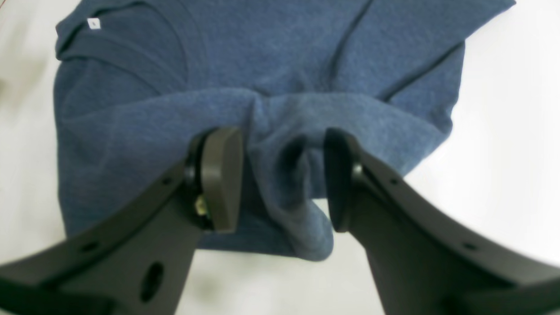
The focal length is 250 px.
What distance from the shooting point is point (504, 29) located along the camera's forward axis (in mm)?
230

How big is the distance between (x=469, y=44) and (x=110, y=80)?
348mm

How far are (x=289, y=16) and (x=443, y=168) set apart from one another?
0.655ft

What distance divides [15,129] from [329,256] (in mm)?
403

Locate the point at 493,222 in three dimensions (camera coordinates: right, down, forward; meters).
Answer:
(0.163, 0.050, 0.186)

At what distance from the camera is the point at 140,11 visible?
0.25 metres

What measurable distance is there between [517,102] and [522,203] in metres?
0.09

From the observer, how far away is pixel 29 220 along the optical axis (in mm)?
256

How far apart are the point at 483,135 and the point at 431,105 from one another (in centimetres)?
5.2

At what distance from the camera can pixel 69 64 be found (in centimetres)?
24.7

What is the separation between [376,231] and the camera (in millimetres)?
79

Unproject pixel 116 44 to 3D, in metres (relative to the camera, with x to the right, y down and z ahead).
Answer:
(-0.163, -0.112, 0.245)

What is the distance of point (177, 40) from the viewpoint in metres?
0.25

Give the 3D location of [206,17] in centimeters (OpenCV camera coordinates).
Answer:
(-7.4, -14.0, 24.7)

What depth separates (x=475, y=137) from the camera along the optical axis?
206mm

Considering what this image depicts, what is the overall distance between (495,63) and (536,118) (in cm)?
6.0

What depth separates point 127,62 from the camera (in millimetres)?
245

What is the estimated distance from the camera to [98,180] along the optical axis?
0.21 meters
